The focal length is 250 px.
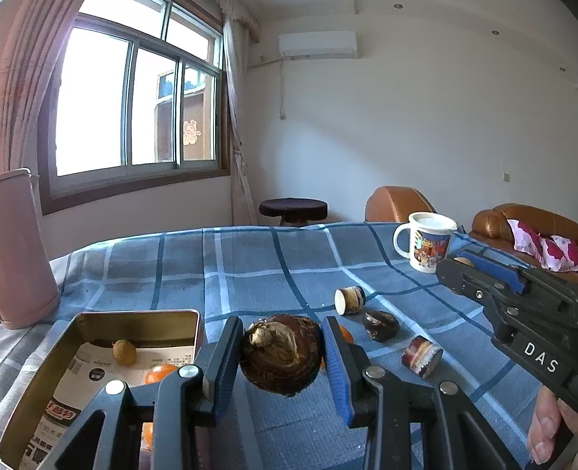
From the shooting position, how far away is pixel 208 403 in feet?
0.205

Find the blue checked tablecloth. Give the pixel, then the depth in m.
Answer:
(260, 270), 0.401 m

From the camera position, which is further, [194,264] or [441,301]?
[194,264]

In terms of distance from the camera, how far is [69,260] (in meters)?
0.352

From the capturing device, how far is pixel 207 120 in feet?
7.094

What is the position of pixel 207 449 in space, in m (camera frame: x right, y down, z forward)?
(-0.054, 0.143, 0.119)

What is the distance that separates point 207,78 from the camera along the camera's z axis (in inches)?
79.70

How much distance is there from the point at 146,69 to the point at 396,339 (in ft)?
6.390

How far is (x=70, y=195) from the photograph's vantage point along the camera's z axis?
0.836 metres

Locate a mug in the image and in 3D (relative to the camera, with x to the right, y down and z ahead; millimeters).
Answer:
[425,241], at (249, 8, 415)

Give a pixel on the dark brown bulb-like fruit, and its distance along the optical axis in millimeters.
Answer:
(281, 359), 96 millimeters

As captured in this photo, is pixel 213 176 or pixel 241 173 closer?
pixel 213 176

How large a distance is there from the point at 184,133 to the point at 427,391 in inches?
87.62

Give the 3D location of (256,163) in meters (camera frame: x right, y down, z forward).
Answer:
(-0.349, -0.776, 2.675)

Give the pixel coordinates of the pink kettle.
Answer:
(4,254)

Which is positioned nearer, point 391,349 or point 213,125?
point 391,349

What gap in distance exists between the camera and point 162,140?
5.275 ft

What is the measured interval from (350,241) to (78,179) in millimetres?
1266

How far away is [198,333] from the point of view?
7.57 inches

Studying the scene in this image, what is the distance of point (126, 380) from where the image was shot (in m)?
0.172

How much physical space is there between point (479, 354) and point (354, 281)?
224 millimetres

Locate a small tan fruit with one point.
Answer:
[125, 353]

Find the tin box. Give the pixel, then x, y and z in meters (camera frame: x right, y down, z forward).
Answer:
(70, 345), at (-0.220, 0.105, 0.166)
